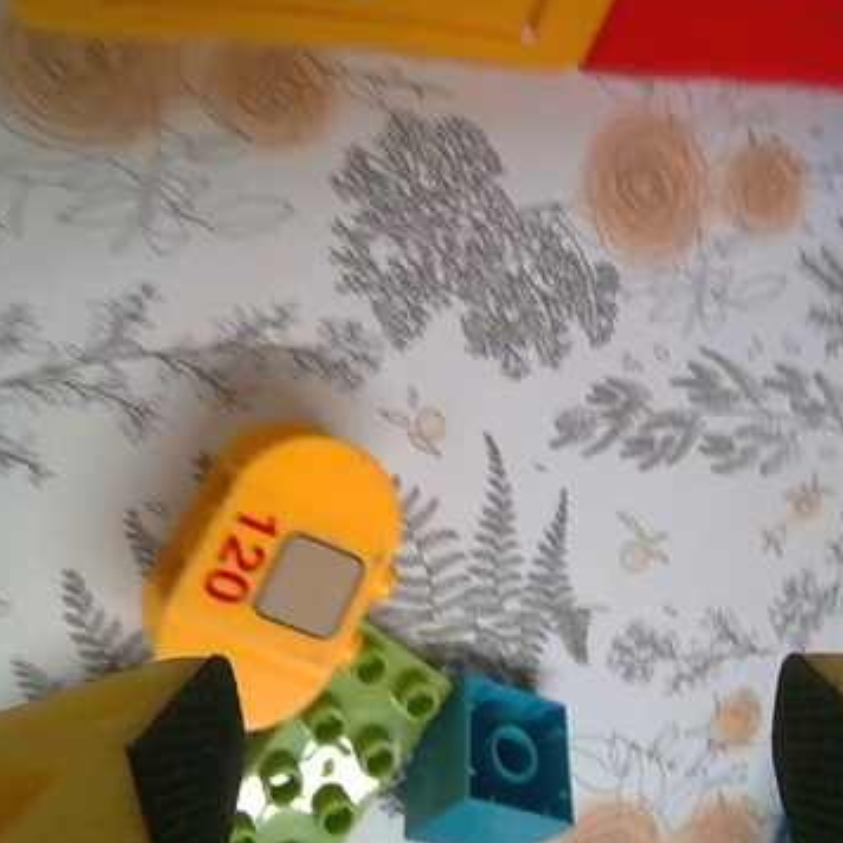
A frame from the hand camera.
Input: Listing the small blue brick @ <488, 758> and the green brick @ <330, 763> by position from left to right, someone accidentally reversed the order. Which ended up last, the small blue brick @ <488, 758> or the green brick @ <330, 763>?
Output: The green brick
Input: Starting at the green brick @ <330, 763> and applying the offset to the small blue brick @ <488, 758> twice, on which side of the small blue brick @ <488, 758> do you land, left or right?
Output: Right
